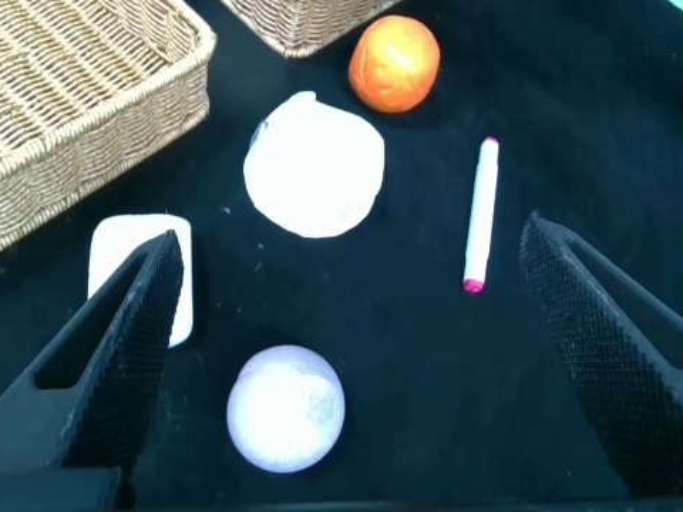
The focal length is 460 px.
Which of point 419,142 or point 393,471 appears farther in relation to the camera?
point 419,142

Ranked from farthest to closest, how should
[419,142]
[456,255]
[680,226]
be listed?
[680,226]
[419,142]
[456,255]

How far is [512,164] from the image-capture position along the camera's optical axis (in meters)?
0.43

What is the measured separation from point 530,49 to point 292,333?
425mm

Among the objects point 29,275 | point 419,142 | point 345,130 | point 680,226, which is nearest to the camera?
point 29,275

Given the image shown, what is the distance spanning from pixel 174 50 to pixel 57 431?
1.085 feet

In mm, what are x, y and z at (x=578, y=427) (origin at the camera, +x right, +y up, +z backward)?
(168, -122, -335)

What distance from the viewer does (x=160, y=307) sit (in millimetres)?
112

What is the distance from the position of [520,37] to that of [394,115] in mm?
216

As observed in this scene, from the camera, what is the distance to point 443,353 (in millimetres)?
330

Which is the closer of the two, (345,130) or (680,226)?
(345,130)

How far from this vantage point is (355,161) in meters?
0.34

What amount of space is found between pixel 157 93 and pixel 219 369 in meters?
0.18

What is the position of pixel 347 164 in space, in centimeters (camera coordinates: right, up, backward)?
(0.4, 6.7, -33.8)

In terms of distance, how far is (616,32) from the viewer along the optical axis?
0.58 meters

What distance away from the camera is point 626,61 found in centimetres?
55.5

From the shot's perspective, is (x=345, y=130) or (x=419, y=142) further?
(x=419, y=142)

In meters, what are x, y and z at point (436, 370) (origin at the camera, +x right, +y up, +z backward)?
(0.065, -0.079, -0.323)

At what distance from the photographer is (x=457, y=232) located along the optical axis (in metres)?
0.38

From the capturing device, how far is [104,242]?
0.895ft

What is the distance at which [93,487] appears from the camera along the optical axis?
6.3cm

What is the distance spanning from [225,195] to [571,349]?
0.898ft

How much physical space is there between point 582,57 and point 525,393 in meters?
0.41
